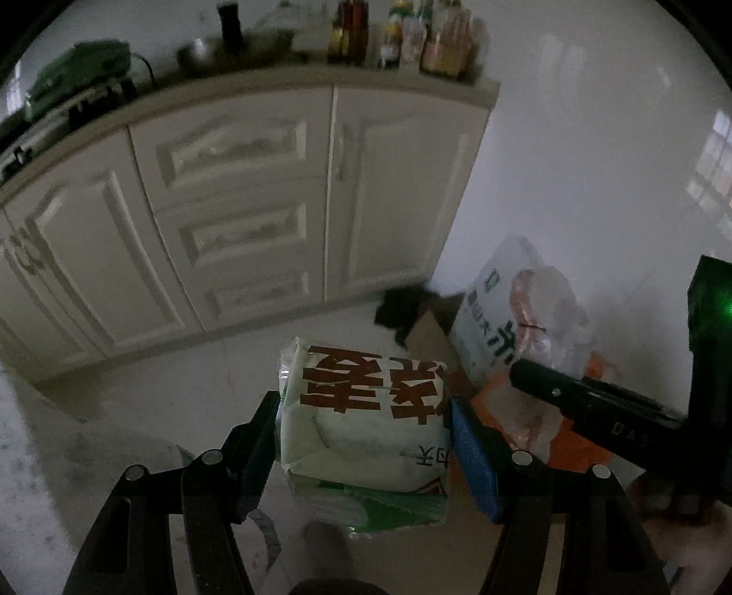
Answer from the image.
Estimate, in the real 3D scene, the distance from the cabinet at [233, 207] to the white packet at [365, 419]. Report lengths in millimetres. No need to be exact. 598 millimeters
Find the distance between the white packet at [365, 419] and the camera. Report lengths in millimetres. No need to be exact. 94 millimeters
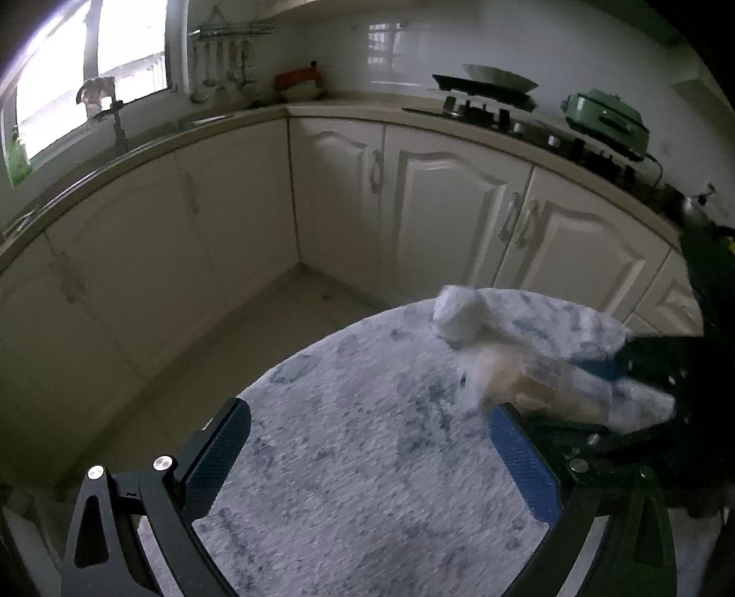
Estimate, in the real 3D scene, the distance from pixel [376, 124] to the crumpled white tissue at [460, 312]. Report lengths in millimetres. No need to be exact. 720 millimeters
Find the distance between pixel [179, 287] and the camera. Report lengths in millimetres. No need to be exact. 808 millimeters
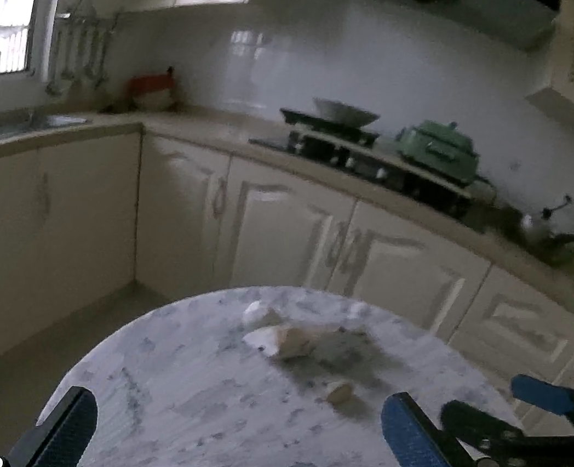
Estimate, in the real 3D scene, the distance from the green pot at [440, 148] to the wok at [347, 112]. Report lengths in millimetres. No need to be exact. 346 millimeters
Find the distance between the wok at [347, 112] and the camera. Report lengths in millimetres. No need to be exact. 1146 millimeters
